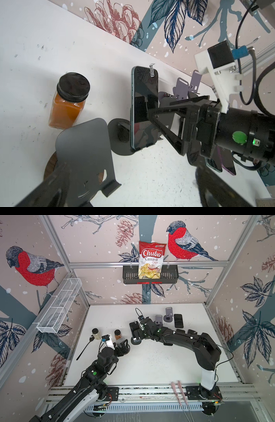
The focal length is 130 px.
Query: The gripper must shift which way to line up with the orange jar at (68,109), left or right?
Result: Left
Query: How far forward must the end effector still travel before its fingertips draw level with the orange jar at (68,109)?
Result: 104 mm
